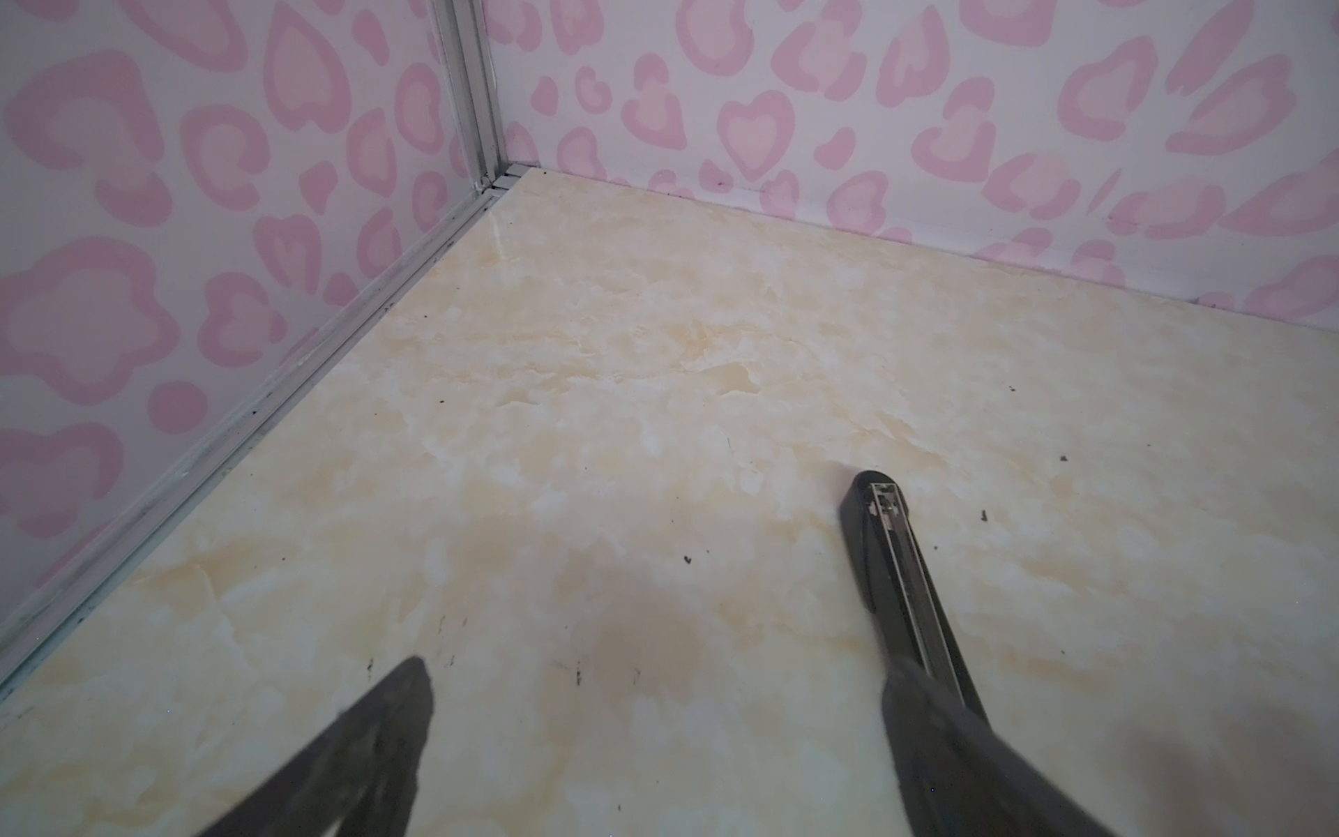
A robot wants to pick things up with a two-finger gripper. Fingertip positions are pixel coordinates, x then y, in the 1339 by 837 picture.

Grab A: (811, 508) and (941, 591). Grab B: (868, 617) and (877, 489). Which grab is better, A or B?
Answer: A

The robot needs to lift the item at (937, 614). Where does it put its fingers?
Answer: [[817, 541], [966, 635]]

